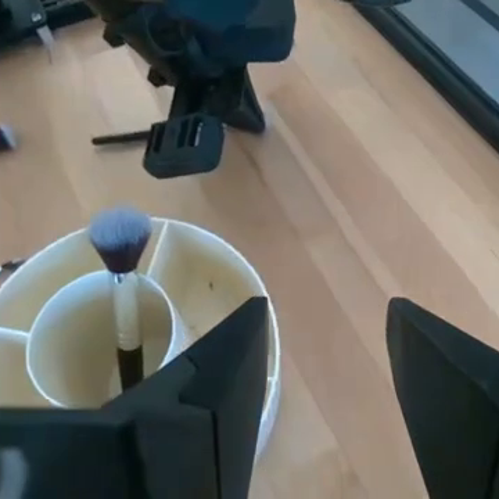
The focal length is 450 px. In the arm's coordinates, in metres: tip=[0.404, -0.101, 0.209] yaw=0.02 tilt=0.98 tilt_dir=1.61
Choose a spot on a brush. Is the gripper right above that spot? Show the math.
Brush: pixel (121, 300)
Spot straight below the gripper: (312, 474)
Gap right in the picture: about -0.084 m
Gap up in the picture: about 0.047 m
Picture right, in the arm's axes = (cos(yaw), sin(yaw)) = (cos(0.02), sin(0.02)) = (1.000, 0.020)
Picture up, in the arm's axes = (-sin(yaw), cos(yaw)) = (-0.020, 1.000)
Move = gap right * picture right + gap up * picture up = -0.084 * (1.000, 0.020) + 0.047 * (-0.020, 1.000) = (-0.085, 0.045) m
New position = tip + move = (0.404, -0.101) + (-0.085, 0.045) = (0.319, -0.056) m
Length of the move = sqrt((-0.085)^2 + 0.045^2) = 0.096 m
Lined up (within 0.02 m)? 0.096 >= 0.02, so no
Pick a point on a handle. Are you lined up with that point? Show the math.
Handle: pixel (121, 136)
Spot straight below the gripper: (312, 474)
Gap right in the picture: about -0.162 m
Gap up in the picture: about 0.263 m
Picture right, in the arm's axes = (cos(yaw), sin(yaw)) = (cos(0.02), sin(0.02)) = (1.000, 0.020)
Picture up, in the arm's axes = (-sin(yaw), cos(yaw)) = (-0.020, 1.000)
Move = gap right * picture right + gap up * picture up = -0.162 * (1.000, 0.020) + 0.263 * (-0.020, 1.000) = (-0.167, 0.260) m
New position = tip + move = (0.404, -0.101) + (-0.167, 0.260) = (0.237, 0.159) m
Length of the move = sqrt((-0.167)^2 + 0.260^2) = 0.309 m
Lined up (within 0.02 m)? 0.309 >= 0.02, so no
